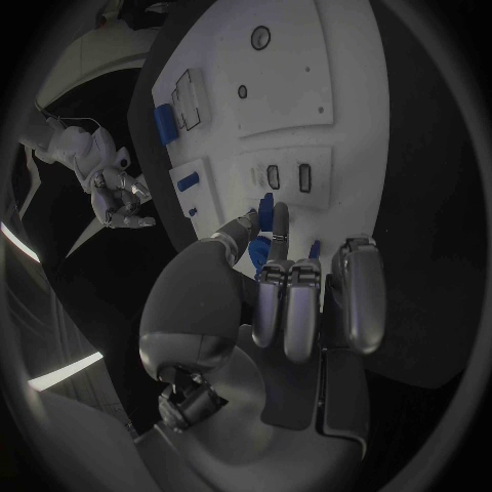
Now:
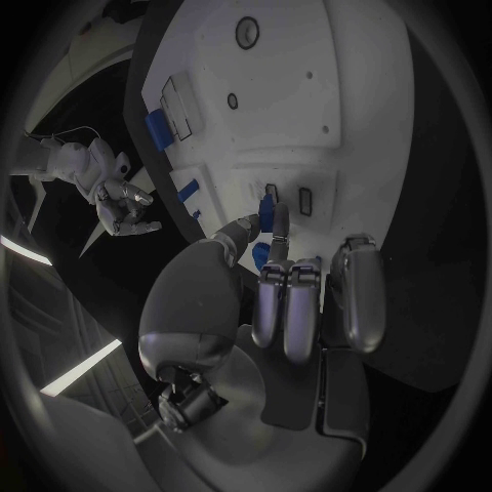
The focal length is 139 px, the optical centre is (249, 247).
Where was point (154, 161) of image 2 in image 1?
[152, 163]
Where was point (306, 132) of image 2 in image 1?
[305, 113]
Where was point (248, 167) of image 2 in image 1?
[251, 152]
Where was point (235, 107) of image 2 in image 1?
[244, 96]
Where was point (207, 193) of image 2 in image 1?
[207, 185]
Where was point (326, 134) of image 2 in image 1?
[321, 114]
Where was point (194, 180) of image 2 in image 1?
[194, 173]
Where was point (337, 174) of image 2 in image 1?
[332, 150]
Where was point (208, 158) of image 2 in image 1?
[211, 150]
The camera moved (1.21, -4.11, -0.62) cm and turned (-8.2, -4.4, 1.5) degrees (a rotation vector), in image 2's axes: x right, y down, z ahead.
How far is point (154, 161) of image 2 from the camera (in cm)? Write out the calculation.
In image 1: (152, 163)
Lens distortion: too large to triangulate
Estimated depth ≈ 35.9 cm
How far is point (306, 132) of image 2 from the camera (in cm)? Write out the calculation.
In image 1: (305, 113)
Lens distortion: too large to triangulate
Estimated depth ≈ 8.1 cm
